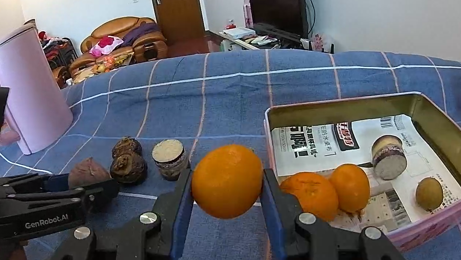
**Please report the distance between the lens and the pink kettle at column 38, row 116. Answer in inches. Use a full sentence.**
The pink kettle at column 38, row 116 sits 11.6 inches from the camera.

**Please report the distance between the lens and the orange at column 227, row 179. Answer in inches. Use a full sentence.**
The orange at column 227, row 179 sits 3.9 inches from the camera.

**Please report the distance between the lens and the pink tin box at column 327, row 113. Answer in inches. Use a full sentence.**
The pink tin box at column 327, row 113 sits 8.8 inches from the camera.

**Confirm or deny: the orange at column 227, row 179 is wider than 2 inches. Return a boolean.**
false

